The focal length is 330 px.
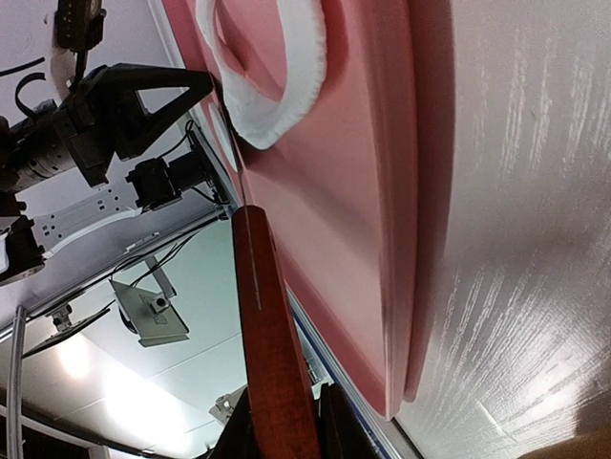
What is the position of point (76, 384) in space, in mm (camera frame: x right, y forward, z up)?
(-1352, 1543, -942)

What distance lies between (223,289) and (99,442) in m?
1.99

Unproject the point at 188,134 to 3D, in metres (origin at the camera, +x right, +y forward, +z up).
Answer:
(-0.218, 0.612, 0.190)

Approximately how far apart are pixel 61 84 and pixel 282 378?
23.4 cm

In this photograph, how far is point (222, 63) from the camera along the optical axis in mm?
116

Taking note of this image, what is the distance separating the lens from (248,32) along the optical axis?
10.1cm

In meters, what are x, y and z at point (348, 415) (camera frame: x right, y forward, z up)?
(0.013, 0.073, -0.046)

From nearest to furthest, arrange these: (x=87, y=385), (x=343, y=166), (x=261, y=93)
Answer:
(x=343, y=166), (x=261, y=93), (x=87, y=385)

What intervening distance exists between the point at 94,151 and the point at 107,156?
14 millimetres

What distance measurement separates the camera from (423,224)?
6.8 cm

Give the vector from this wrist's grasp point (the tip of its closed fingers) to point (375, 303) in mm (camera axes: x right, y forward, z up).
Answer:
(28, 30, 23)

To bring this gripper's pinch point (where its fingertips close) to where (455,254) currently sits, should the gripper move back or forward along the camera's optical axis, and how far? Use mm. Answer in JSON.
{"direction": "back", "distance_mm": 33}

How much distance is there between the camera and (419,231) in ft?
0.23

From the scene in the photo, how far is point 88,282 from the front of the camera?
80.2cm

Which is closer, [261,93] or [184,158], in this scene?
[261,93]

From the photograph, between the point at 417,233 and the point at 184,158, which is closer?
the point at 417,233

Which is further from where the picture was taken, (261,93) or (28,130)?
(28,130)

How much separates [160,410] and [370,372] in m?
2.53

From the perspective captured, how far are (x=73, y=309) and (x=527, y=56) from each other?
116.4 centimetres

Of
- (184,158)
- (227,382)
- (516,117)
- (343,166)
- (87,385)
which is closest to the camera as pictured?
(516,117)

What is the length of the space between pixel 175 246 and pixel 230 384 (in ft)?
5.74

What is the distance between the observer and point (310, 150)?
0.11 metres

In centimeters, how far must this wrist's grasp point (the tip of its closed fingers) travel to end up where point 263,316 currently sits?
2.9

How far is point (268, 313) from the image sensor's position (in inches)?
3.73

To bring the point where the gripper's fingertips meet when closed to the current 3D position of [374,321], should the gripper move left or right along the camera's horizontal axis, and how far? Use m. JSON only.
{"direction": "right", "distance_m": 0.031}

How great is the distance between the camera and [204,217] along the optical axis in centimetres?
88.1

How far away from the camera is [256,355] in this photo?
84 mm
